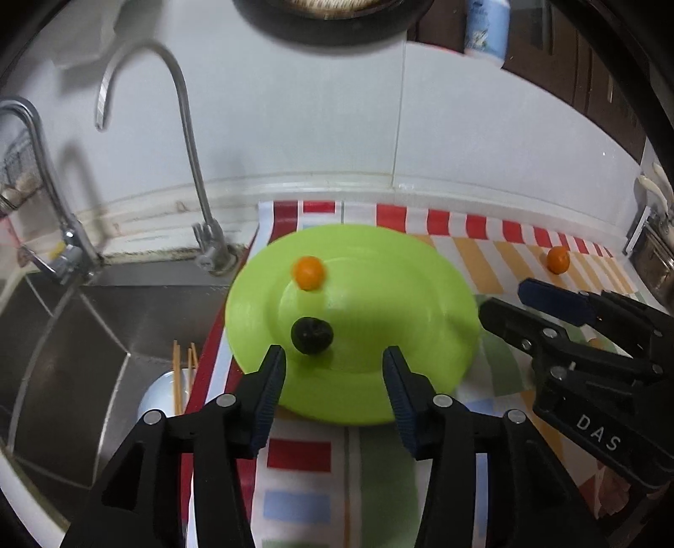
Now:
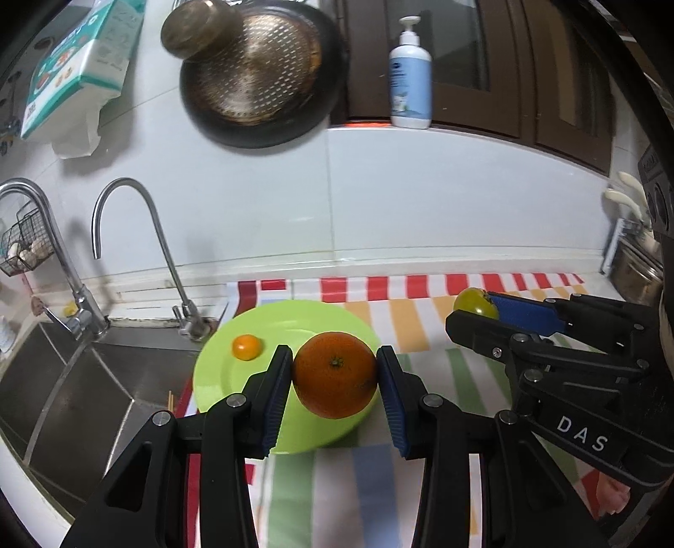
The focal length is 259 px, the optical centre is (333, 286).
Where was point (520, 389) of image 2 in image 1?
on the gripper
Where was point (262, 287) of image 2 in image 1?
[304, 209]
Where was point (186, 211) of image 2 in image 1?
[215, 115]
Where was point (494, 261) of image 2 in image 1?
[544, 216]
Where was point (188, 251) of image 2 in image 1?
[211, 163]
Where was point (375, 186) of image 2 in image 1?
[448, 111]
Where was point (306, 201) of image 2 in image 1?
[371, 113]
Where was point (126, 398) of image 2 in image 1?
[120, 353]
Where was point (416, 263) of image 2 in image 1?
[477, 202]
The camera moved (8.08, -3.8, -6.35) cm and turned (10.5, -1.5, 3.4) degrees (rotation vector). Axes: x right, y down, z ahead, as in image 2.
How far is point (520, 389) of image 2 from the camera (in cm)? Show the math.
Match in image 1: it moves with the camera, so can't triangulate
Estimated depth ≈ 7.1 cm
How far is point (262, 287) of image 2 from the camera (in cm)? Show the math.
Match in image 1: (304, 209)
Lens distortion: small
Corrected for the turn = (304, 209) rotated by (-10.5, 1.5, -3.4) degrees = (309, 260)
Disparity in x = 309 - 262 = 47 px
Pixels from centre = 309 - 333 = -24 px
Depth = (focal length × move right - pixels from centre × move ahead) / disparity = (259 × 8.08 - (-24) × (-6.35)) / 47 = (2092.72 - 152.4) / 47 = 1940.32 / 47 = 41.3 cm
